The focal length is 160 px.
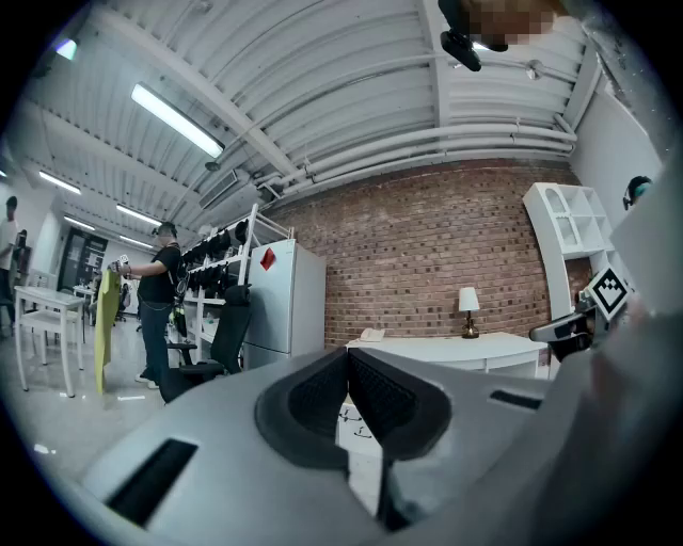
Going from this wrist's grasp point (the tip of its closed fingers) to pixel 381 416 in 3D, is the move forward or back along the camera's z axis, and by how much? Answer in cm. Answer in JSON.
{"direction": "back", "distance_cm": 4.1}

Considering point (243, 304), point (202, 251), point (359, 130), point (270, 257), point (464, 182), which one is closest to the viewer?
point (243, 304)

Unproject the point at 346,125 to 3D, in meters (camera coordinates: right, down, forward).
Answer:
(0.031, -1.603, 1.408)

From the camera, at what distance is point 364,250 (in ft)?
5.16

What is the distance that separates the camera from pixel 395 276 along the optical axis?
1.40 m

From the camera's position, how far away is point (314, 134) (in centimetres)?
150.3

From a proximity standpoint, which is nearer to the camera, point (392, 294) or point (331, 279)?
point (392, 294)

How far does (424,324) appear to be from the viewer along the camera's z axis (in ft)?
4.00

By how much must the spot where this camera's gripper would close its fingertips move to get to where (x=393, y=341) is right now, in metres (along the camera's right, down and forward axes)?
(0.371, 0.486, 1.030)

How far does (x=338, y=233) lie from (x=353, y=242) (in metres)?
0.22

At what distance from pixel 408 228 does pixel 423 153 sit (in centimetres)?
91.0

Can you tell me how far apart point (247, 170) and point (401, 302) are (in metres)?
2.59

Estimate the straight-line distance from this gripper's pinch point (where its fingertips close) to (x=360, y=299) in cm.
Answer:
139.4

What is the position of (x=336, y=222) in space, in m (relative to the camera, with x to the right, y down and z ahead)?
(-0.077, -0.553, 1.773)

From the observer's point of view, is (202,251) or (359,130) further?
(202,251)

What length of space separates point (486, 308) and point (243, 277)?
2045 mm

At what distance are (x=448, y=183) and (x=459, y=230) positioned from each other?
1.793 ft

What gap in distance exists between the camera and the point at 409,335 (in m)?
1.24

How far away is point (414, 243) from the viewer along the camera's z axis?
139.2cm

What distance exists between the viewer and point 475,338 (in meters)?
0.93

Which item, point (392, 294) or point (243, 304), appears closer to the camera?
point (243, 304)

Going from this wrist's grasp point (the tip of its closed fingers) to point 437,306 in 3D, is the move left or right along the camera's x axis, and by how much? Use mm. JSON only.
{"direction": "right", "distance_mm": 765}

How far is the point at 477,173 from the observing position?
125.5cm

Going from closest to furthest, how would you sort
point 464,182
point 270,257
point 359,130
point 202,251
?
1. point 270,257
2. point 464,182
3. point 359,130
4. point 202,251

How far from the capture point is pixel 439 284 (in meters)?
1.24

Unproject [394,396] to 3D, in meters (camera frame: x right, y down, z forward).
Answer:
(0.024, 0.059, 0.063)

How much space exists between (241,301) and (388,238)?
1.36 m
